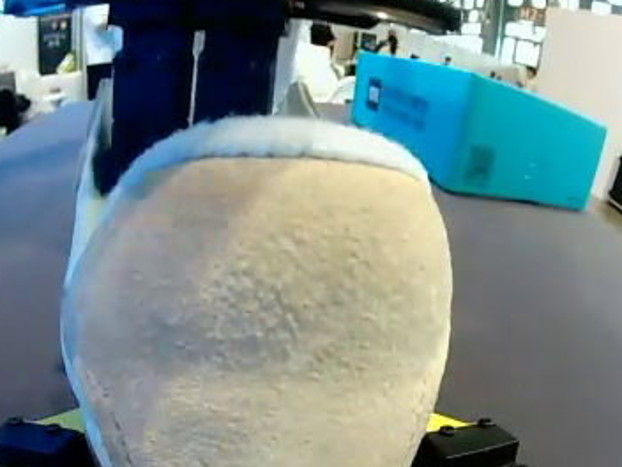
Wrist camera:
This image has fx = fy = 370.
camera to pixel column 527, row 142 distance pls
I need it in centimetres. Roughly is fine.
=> I'd say 40 cm.
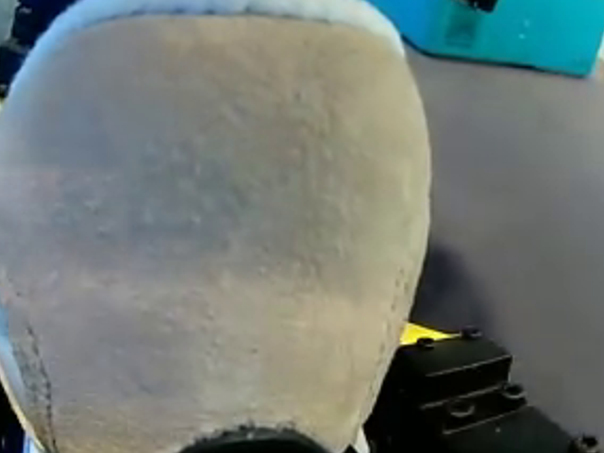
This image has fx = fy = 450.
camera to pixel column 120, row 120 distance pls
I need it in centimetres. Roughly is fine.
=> I'd say 5 cm.
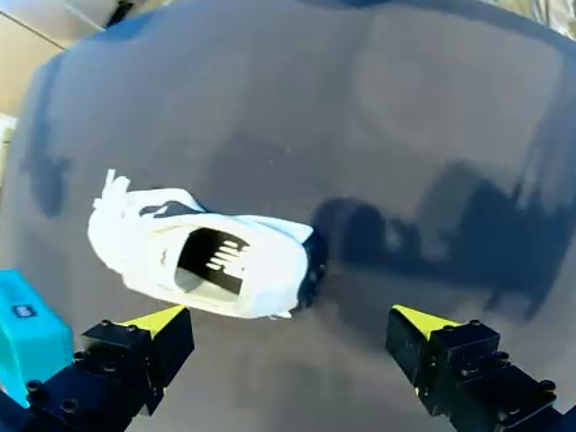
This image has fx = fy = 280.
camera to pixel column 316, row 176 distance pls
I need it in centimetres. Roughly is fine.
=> I'd say 27 cm.
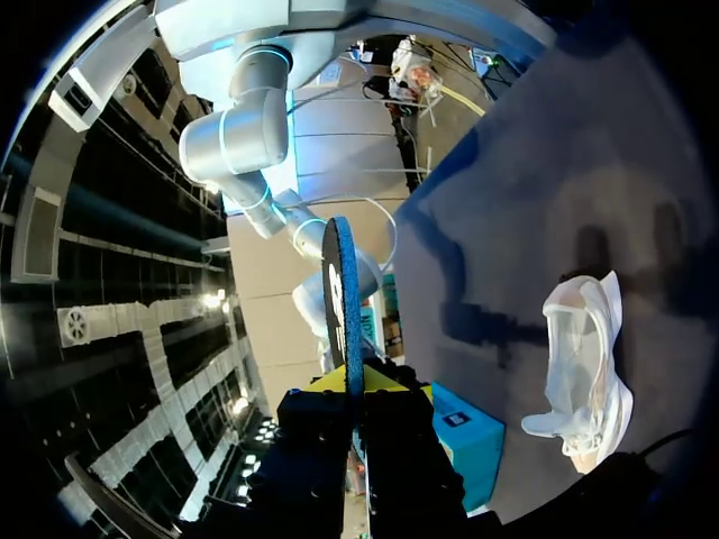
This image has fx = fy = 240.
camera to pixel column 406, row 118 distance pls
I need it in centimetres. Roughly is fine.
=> I'd say 221 cm.
